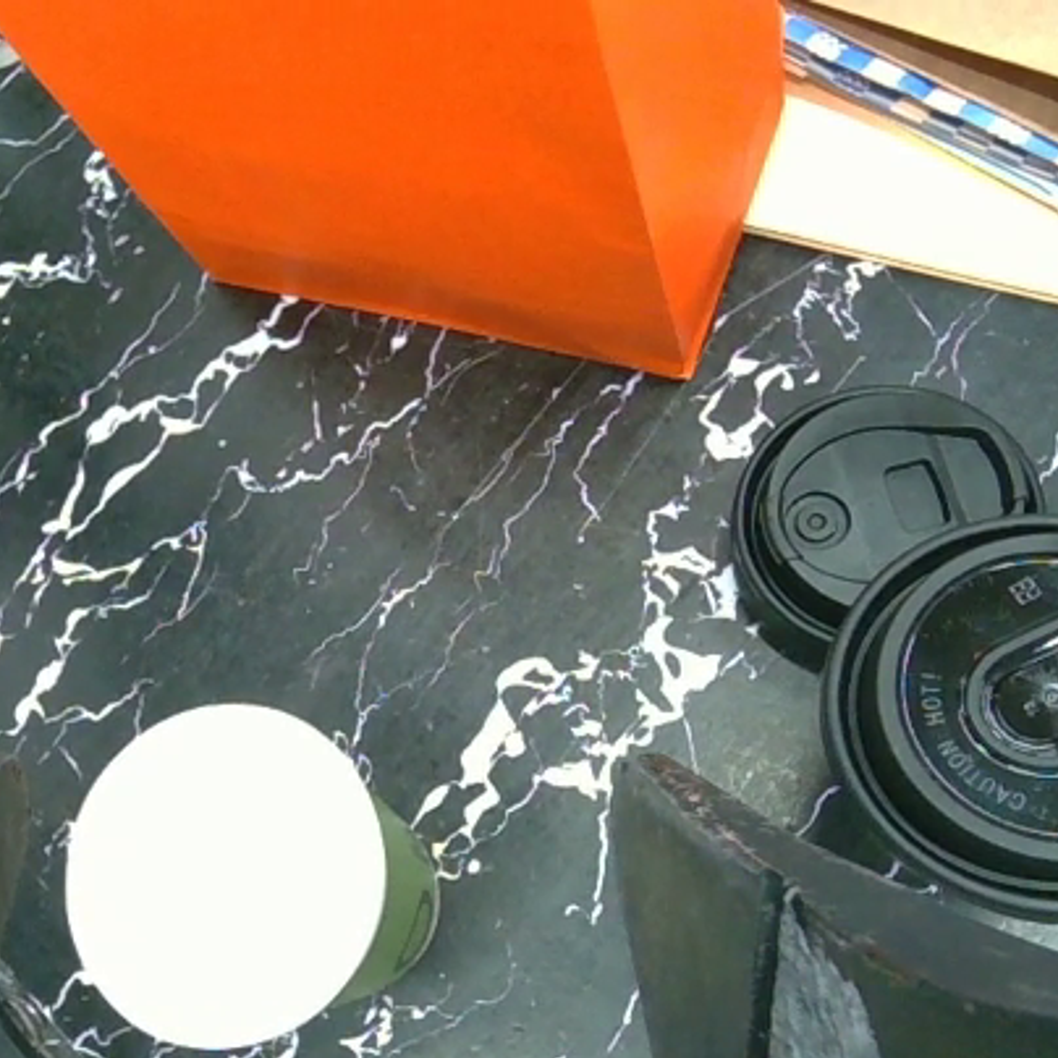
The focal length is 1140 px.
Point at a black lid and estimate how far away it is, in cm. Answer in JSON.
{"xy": [886, 464], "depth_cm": 33.8}
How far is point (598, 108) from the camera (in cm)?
26.5
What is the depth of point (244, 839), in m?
0.292
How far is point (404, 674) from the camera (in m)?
0.410
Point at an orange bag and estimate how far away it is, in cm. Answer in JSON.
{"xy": [462, 163], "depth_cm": 31.4}
